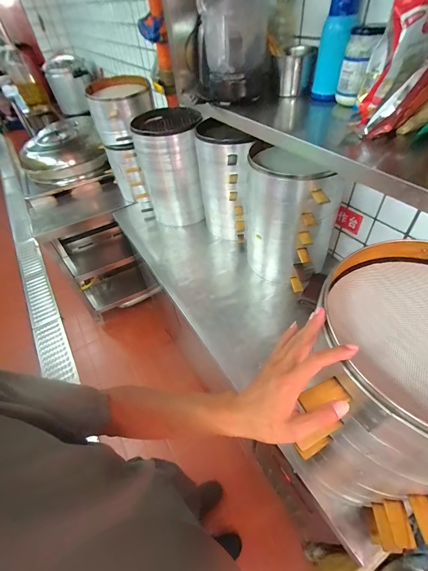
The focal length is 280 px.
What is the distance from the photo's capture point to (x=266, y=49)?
749 millimetres

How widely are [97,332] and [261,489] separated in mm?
1353

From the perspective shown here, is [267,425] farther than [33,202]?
No

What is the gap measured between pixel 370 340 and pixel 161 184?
1045 mm

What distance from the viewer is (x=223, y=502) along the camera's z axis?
130.8 cm

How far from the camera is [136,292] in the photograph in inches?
74.15

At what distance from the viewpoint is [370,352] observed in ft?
1.153

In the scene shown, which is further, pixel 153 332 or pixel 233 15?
pixel 153 332

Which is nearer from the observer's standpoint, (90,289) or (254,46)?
(254,46)

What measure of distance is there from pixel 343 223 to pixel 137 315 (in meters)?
1.474

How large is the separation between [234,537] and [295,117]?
5.446 ft

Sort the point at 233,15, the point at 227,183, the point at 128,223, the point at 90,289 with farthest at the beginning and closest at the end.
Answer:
the point at 90,289 → the point at 128,223 → the point at 227,183 → the point at 233,15

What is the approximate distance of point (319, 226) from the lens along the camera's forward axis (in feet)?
2.693

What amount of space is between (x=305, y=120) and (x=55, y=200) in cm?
131.0

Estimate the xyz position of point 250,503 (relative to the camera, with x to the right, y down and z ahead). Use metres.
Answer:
(0.170, 1.002, 1.273)

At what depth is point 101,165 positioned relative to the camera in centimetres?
151.9

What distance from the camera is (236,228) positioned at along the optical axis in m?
1.128

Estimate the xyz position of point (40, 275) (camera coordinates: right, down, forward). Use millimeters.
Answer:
(-1426, -81, 2277)

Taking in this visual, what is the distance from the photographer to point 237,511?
1270 mm

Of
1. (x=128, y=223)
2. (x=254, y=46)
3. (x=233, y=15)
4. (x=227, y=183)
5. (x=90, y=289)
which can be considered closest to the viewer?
(x=233, y=15)

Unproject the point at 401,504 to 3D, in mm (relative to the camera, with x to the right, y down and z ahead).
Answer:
(300, 351, 444)

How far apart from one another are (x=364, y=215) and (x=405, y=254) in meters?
0.508

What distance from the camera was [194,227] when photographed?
4.153 feet
